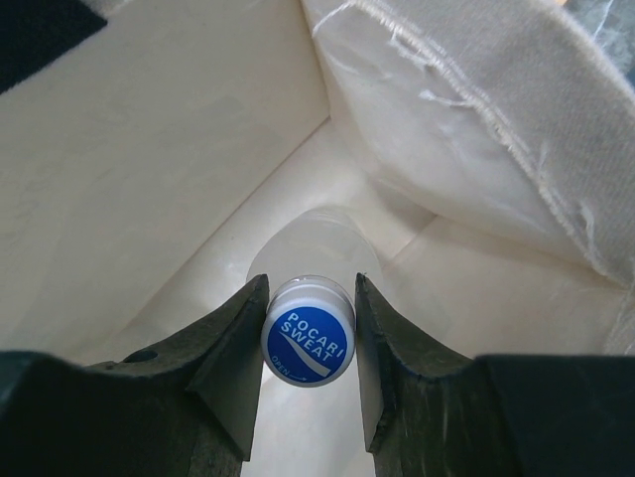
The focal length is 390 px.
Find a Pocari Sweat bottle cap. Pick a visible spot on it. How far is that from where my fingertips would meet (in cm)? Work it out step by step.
Where the fingertips would meet: pixel (311, 285), depth ≈ 14.9 cm
Pocari Sweat bottle cap: pixel (308, 340), depth ≈ 12.0 cm
Ahead = object depth − fingertip depth = 12.0 − 14.9 = -2.9 cm
Right of the fingertips ≈ 0.0 cm
Down from the fingertips ≈ 1.3 cm
Distance = √(ahead² + right² + down²) = √((-2.9)² + 0.0² + 1.3²) = 3.2 cm
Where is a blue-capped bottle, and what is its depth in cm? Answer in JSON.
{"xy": [312, 260], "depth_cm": 32.6}
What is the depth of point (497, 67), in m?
0.076
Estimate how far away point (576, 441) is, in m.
0.029
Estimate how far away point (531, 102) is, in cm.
7.5
